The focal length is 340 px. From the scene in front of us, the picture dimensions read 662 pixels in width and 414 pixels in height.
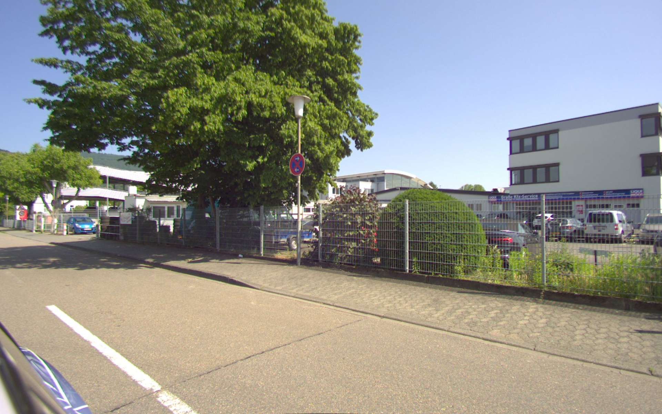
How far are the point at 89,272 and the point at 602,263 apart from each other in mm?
10201

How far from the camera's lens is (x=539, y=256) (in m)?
6.60

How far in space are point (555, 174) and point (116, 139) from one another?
39.5 metres

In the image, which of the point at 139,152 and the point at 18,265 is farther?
the point at 139,152

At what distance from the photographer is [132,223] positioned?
18242 millimetres

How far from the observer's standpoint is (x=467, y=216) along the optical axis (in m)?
7.35

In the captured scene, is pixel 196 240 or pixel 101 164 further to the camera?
pixel 101 164

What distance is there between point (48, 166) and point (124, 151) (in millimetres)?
33904

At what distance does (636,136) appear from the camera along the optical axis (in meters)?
31.1

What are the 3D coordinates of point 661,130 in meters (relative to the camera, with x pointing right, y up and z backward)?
(29.29, 6.39, -30.03)

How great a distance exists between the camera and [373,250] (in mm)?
9308

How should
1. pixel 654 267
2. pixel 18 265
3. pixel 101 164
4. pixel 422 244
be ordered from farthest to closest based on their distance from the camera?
1. pixel 101 164
2. pixel 18 265
3. pixel 422 244
4. pixel 654 267

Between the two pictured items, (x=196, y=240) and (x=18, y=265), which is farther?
(x=196, y=240)

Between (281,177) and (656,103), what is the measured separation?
36667 millimetres

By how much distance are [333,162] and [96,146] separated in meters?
9.38

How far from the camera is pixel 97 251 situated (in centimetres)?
1374

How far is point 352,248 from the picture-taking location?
874 cm

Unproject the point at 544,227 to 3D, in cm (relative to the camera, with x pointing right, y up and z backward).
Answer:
(360, -35, -567)

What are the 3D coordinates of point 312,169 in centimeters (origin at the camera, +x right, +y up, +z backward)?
(-45, 123, -1197)

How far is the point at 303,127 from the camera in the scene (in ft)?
32.2

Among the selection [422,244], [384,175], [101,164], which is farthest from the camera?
[384,175]

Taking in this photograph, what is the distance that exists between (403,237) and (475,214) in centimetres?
165

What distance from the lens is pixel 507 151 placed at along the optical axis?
39729mm
